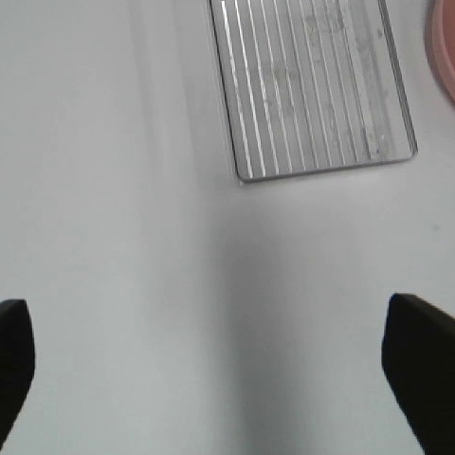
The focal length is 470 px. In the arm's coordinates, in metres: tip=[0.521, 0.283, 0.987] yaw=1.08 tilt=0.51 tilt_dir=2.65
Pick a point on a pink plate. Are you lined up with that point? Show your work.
Pink plate: pixel (454, 28)
Where the gripper would land: (199, 292)
Offset right in the image ~ 0.215 m
Offset up in the image ~ 0.228 m
Image right, in the arm's axes = (cos(yaw), sin(yaw)) = (cos(1.08), sin(1.08)) = (0.471, 0.882)
Image up, in the arm's axes = (-sin(yaw), cos(yaw)) = (-0.882, 0.471)
Move = offset right * image right + offset up * image up = 0.215 * (0.471, 0.882) + 0.228 * (-0.882, 0.471) = (-0.100, 0.297) m
Target = tip + move = (0.521, 0.283) + (-0.100, 0.297) = (0.421, 0.580) m
Length of the move = sqrt((-0.100)**2 + 0.297**2) = 0.313 m
Lined up (within 0.02 m)? 0.313 >= 0.02, so no
